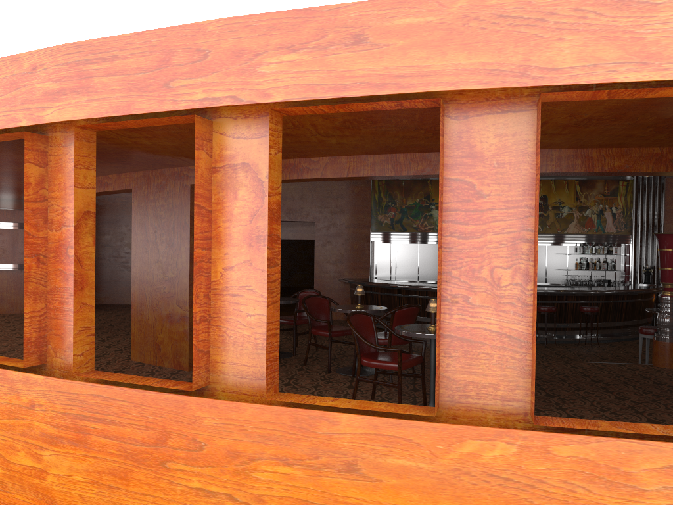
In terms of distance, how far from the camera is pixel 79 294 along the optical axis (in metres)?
3.40

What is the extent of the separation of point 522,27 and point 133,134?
321 cm

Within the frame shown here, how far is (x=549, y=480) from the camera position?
8.12ft

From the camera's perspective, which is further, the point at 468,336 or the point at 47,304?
the point at 47,304

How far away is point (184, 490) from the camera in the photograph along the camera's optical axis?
3004 mm

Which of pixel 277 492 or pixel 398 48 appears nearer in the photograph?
pixel 398 48

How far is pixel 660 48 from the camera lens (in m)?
2.35

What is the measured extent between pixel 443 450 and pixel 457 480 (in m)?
0.14

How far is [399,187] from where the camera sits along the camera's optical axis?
575 inches

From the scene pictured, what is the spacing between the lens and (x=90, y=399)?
128 inches

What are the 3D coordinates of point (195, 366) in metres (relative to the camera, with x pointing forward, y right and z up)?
(3.07, -0.74, -0.56)

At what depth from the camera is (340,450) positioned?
272cm

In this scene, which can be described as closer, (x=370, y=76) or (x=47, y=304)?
(x=370, y=76)

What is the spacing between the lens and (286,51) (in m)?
2.78

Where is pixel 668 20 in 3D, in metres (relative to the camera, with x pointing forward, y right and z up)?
(2.34, 1.33, 0.97)

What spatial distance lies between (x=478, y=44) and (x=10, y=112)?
2.76m

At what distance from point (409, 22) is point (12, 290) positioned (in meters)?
11.3

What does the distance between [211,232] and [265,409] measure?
1.00 metres

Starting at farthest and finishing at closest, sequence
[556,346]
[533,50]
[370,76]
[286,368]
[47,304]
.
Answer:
[556,346] > [286,368] > [47,304] > [370,76] > [533,50]

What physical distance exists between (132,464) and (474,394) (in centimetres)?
185

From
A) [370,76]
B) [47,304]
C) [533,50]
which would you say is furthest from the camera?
[47,304]

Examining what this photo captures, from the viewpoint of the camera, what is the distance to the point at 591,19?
2.41m

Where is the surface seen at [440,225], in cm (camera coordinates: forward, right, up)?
(268, 48, 16)
